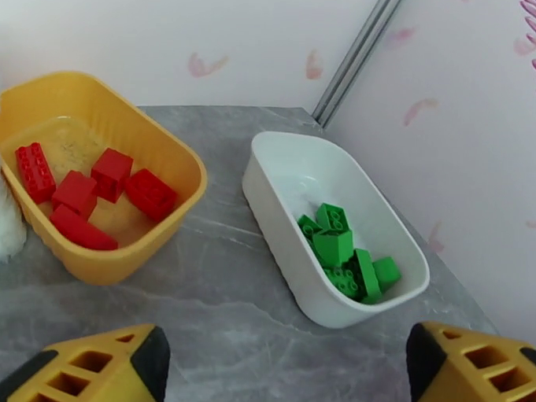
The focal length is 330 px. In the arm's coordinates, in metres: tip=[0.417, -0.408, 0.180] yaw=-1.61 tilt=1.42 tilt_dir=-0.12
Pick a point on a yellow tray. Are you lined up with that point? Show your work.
Yellow tray: pixel (178, 162)
Where the gripper would land if lowered straight down: below the image
Gap right in the image: about -0.063 m
Gap up in the image: about 0.216 m
Image right, in the arm's axes = (cos(yaw), sin(yaw)) = (cos(-1.61), sin(-1.61)) = (-0.039, -0.999)
Image up, in the arm's axes = (-sin(yaw), cos(yaw)) = (0.999, -0.039)
Move = gap right * image right + gap up * image up = -0.063 * (-0.039, -0.999) + 0.216 * (0.999, -0.039) = (0.218, 0.055) m
Target = tip + move = (0.417, -0.408) + (0.218, 0.055) = (0.635, -0.353) m
Length of the move = sqrt(0.218^2 + 0.055^2) = 0.225 m
Lined up (within 0.02 m)? 0.225 >= 0.02, so no
